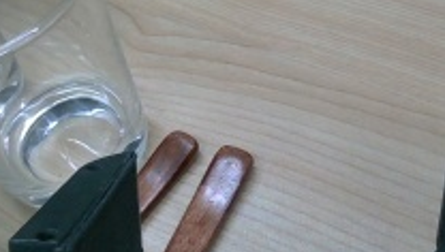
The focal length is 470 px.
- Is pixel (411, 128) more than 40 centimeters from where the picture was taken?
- nope
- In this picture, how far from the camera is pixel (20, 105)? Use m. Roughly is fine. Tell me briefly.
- The estimated depth of pixel (20, 105) from the camera is 0.15 meters.
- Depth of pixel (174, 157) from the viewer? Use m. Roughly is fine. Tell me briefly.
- The z-distance from the camera to pixel (174, 157) is 0.19 meters.
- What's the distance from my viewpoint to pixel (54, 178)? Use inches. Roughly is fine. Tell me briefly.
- From where the picture was taken, pixel (54, 178) is about 8 inches away.
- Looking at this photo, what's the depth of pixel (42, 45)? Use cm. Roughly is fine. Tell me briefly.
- The estimated depth of pixel (42, 45) from the camera is 13 centimeters.
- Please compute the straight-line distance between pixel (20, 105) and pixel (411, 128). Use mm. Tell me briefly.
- Pixel (20, 105) and pixel (411, 128) sit about 146 millimeters from each other.
